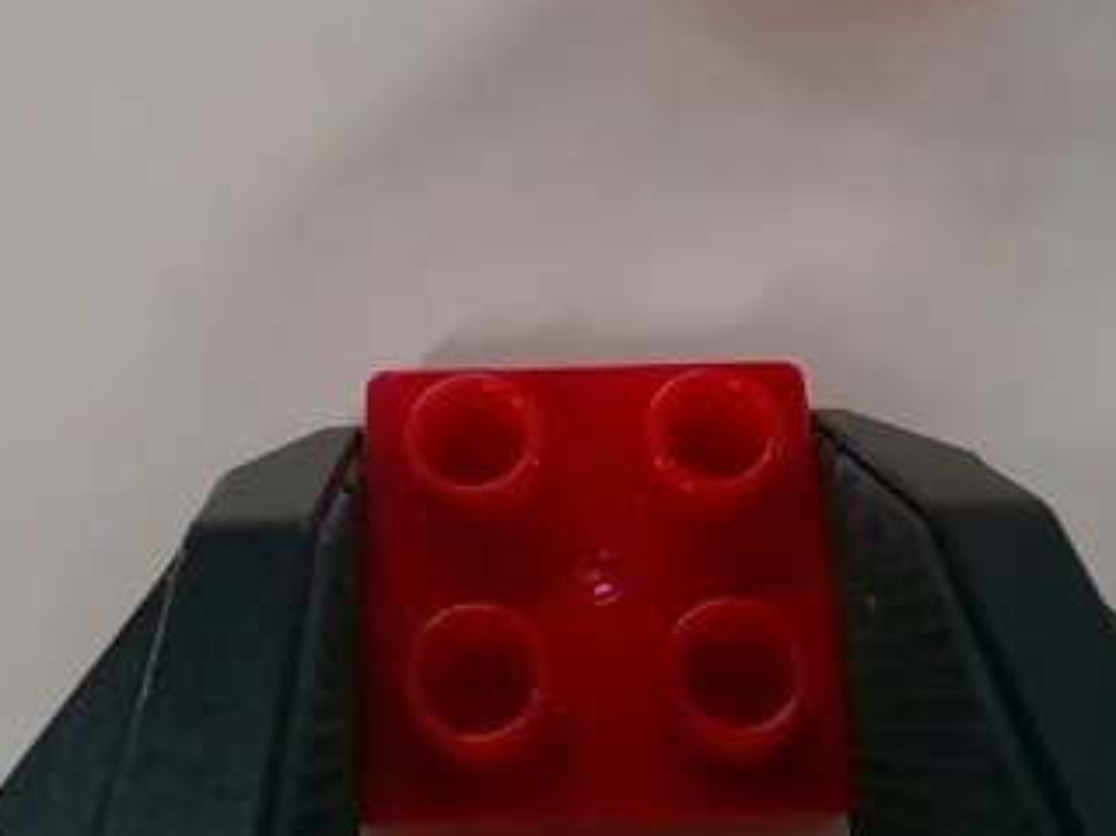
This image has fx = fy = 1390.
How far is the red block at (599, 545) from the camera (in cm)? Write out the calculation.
Physical span: about 3.1 cm
Endpoints: (596, 368), (606, 829)
Span in pixels = sqrt((606 - 596)^2 + (829 - 368)^2) = 461 px
Distance from the camera = focal length * physical span / span in pixels = 1390 * 3.1 / 461 = 9.3 cm
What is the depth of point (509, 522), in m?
0.09
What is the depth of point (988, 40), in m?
0.13
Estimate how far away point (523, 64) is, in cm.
12.9
